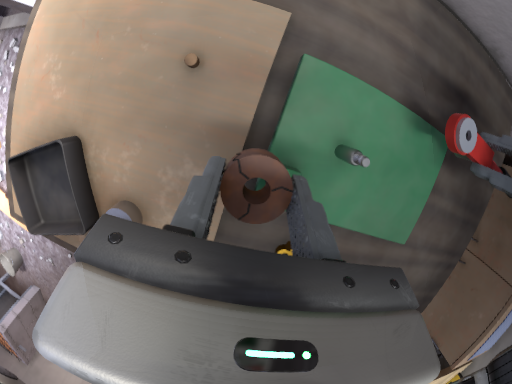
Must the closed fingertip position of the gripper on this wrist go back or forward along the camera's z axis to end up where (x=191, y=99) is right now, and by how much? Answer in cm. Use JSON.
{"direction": "forward", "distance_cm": 6.7}

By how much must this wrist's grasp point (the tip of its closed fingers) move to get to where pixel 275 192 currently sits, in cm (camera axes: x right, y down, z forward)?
(1.1, 0.9, -1.6)

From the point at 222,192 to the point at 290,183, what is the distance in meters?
0.041

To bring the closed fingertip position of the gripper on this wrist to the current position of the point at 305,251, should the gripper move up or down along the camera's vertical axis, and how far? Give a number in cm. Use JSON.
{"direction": "down", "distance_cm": 3.6}

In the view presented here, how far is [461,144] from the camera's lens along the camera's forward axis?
14.6 cm

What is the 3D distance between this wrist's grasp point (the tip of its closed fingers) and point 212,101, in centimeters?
11.9

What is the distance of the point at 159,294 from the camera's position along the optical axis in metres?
0.046

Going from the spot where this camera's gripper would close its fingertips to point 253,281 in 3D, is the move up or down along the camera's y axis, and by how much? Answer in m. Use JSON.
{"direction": "down", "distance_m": 0.033}

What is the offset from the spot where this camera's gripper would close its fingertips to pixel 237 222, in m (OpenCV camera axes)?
(-0.023, 0.047, 0.126)

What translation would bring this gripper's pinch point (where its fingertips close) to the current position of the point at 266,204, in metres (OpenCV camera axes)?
(0.006, 0.017, -0.013)

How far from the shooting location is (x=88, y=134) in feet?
0.728

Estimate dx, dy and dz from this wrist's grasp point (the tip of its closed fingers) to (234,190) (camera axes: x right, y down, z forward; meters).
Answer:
(-0.013, 0.008, -0.017)

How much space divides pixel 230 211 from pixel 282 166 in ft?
0.137

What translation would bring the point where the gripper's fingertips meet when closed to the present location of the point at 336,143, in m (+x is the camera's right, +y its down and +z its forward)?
(0.087, -0.043, 0.079)

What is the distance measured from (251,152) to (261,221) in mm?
43

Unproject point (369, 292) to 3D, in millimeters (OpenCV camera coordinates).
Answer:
(36, 32, 61)

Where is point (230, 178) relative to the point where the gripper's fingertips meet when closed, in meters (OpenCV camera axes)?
(-0.015, 0.001, -0.020)

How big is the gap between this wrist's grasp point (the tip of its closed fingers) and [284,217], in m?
0.138

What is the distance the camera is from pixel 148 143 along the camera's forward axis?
23.2 centimetres

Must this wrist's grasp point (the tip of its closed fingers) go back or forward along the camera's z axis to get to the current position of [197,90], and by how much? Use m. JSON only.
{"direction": "forward", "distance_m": 0.065}
